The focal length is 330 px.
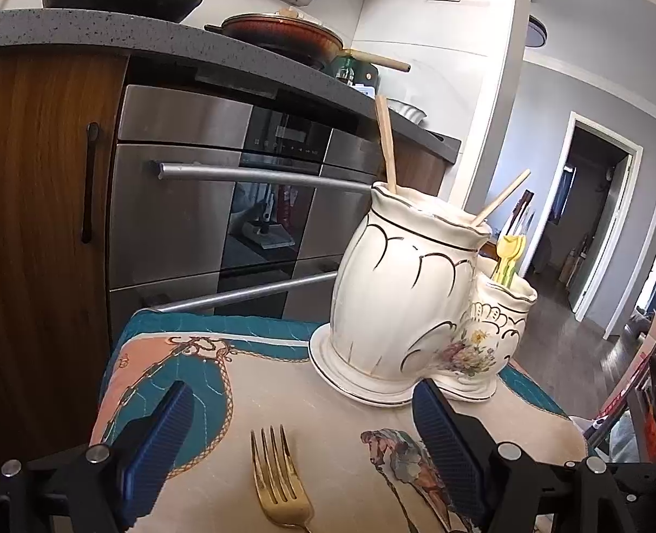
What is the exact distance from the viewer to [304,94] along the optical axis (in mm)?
530

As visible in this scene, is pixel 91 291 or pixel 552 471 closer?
pixel 552 471

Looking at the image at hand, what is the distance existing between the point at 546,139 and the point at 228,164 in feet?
12.015

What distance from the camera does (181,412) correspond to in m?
0.095

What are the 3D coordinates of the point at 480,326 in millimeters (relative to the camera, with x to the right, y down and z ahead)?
(113, 42, 225)

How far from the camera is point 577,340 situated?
2.297m

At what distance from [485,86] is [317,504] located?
49.04 inches

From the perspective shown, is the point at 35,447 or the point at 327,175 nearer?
the point at 35,447

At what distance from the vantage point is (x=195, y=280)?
53.2 cm

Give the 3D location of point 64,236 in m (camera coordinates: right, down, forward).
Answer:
(-0.327, -0.048, 0.322)

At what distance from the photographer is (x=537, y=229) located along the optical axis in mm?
3086

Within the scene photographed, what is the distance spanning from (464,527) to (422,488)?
4.2 centimetres

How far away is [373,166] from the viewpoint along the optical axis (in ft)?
2.531

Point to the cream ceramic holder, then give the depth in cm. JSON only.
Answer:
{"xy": [391, 292], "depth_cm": 19.4}

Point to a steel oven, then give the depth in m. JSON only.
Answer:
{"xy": [207, 205], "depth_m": 0.488}

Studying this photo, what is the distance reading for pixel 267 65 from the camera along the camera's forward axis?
417 mm

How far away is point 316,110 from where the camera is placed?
661 millimetres

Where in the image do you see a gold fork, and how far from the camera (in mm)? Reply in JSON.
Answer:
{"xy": [283, 492], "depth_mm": 152}

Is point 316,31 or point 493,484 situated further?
point 316,31

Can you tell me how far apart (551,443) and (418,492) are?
0.588 feet
